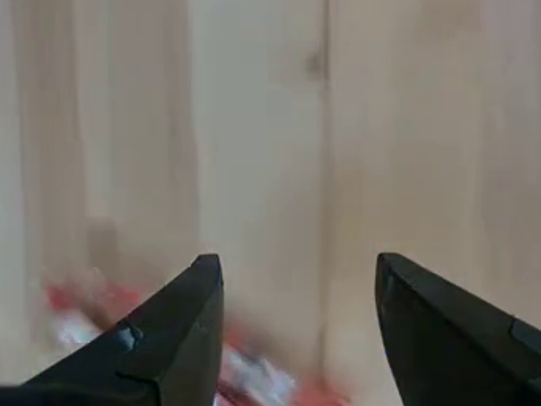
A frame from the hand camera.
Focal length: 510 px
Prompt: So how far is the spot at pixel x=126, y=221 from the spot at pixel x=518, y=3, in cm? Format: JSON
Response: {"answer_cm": 14.0}

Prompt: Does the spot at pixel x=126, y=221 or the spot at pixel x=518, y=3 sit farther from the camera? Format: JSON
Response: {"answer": "spot at pixel x=126, y=221"}

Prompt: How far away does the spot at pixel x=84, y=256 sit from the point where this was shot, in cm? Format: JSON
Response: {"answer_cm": 18.4}

